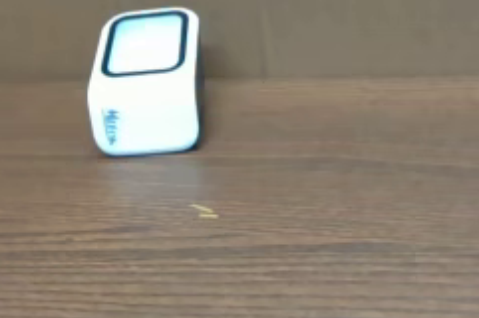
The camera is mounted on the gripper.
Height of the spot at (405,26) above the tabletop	2 in.
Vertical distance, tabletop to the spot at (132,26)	3 in.
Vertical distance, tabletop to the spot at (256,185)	0 in.
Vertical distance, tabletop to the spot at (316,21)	2 in.
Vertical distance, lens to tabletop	10 in.
